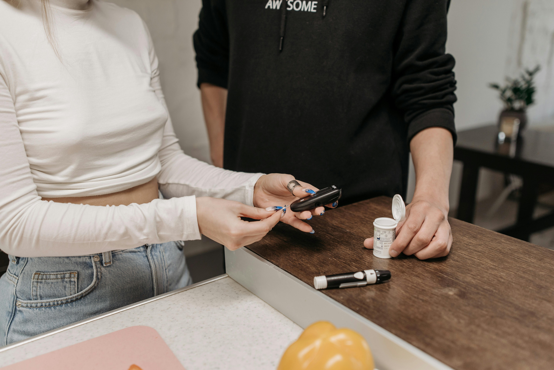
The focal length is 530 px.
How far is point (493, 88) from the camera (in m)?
2.275
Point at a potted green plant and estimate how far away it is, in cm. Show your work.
Location: (517, 96)
Edges: (499, 126), (526, 68)
Size in pixels = sqrt((526 - 499)^2 + (126 - 68)^2) = 64 px
Real size ≈ 21.9 cm
Depth = focal length * real size / size in pixels = 530 * 21.9 / 64 = 181.4 cm
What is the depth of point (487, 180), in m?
2.591
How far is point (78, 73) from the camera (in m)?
0.738
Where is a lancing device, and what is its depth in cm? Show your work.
Location: (352, 279)
Edges: (313, 283), (390, 274)
Size in pixels = sqrt((390 - 313)^2 + (283 - 274)^2) = 78 px
Real size ≈ 9.3 cm
Depth = focal length * real size / size in pixels = 530 * 9.3 / 78 = 63.2 cm
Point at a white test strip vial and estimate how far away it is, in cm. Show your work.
Location: (388, 228)
Edges: (376, 256), (401, 196)
Size in pixels = sqrt((401 - 376)^2 + (256 - 196)^2) = 65 px
Real size ≈ 8.5 cm
Depth = focal length * real size / size in pixels = 530 * 8.5 / 65 = 69.3 cm
